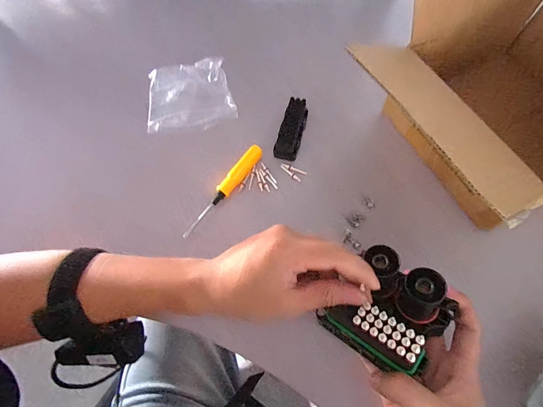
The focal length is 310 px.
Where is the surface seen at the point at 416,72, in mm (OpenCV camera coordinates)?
(134, -120, 293)

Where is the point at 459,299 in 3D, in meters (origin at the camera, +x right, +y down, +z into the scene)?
(0.151, 0.078, 0.257)

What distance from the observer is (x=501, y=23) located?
340 millimetres

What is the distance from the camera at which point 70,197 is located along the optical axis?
2.089ft

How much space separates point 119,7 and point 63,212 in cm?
41.1

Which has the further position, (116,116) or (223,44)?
(116,116)

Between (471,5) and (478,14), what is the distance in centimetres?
1.6

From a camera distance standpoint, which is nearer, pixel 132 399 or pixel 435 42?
pixel 435 42

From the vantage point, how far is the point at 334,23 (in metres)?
0.51

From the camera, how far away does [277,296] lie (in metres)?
0.23

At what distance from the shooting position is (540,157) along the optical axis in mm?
376

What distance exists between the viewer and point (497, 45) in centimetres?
36.3

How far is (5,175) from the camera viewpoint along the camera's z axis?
48.2 centimetres

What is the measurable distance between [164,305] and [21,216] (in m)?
0.47

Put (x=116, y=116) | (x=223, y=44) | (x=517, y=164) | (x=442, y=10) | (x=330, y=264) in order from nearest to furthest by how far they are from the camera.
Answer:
1. (x=330, y=264)
2. (x=517, y=164)
3. (x=442, y=10)
4. (x=223, y=44)
5. (x=116, y=116)

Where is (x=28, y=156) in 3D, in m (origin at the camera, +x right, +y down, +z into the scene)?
(-0.400, -0.078, 0.508)

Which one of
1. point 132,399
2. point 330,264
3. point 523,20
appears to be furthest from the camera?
point 132,399

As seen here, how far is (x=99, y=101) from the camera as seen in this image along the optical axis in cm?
63.5

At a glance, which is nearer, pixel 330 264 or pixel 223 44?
pixel 330 264

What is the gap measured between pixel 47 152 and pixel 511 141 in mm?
703

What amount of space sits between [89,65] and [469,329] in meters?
0.71

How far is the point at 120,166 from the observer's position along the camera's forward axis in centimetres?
72.7

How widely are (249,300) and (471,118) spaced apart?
236 mm
